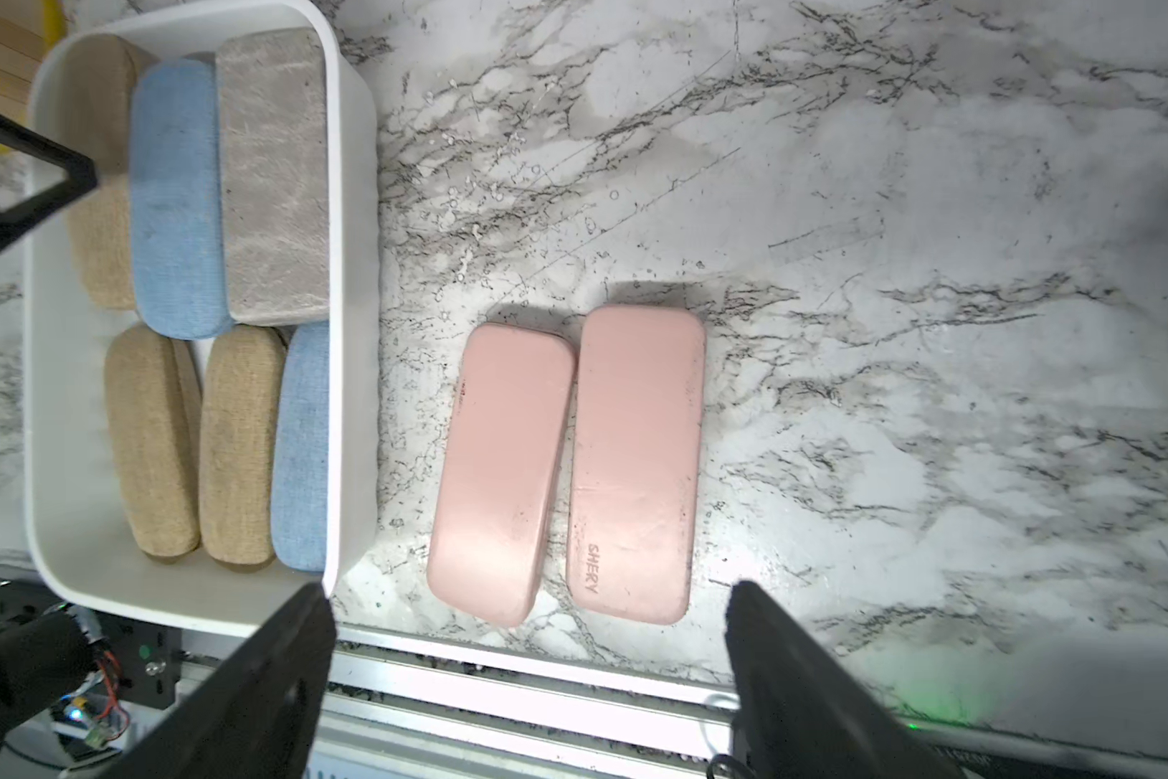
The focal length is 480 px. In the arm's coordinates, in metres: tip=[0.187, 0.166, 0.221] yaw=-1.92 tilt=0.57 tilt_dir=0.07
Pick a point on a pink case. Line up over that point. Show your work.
Pink case: pixel (497, 492)
Spot straight below the gripper: (616, 463)
Gap right in the picture ≈ -0.070 m
Gap up in the picture ≈ -0.020 m
Picture right, in the arm's axes = (cos(yaw), sin(yaw)) = (cos(-1.92), sin(-1.92)) = (-0.342, -0.940)
Picture up, in the arm's axes = (-sin(yaw), cos(yaw)) = (0.940, -0.342)
Move = gap right · picture right + gap up · picture up = -0.070 · (-0.342, -0.940) + (-0.020) · (0.940, -0.342) = (0.005, 0.073) m
Goal = tip + move = (0.187, 0.166) + (0.005, 0.073) = (0.192, 0.239) m
Length of the move = √(0.005² + 0.073²) = 0.073 m
Lined up to begin with (within 0.02 m)? 0.073 ≥ 0.02, so no
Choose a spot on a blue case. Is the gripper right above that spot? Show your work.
Blue case: pixel (176, 190)
Spot straight below the gripper: (616, 463)
Gap right in the picture ≈ -0.260 m
Gap up in the picture ≈ 0.147 m
Picture right, in the arm's axes = (cos(yaw), sin(yaw)) = (cos(-1.92), sin(-1.92)) = (-0.342, -0.940)
Picture up, in the arm's axes = (-sin(yaw), cos(yaw)) = (0.940, -0.342)
Move = gap right · picture right + gap up · picture up = -0.260 · (-0.342, -0.940) + 0.147 · (0.940, -0.342) = (0.227, 0.194) m
Goal = tip + move = (0.187, 0.166) + (0.227, 0.194) = (0.414, 0.360) m
Length of the move = √(0.227² + 0.194²) = 0.299 m
Lined up (within 0.02 m)? 0.299 ≥ 0.02, so no
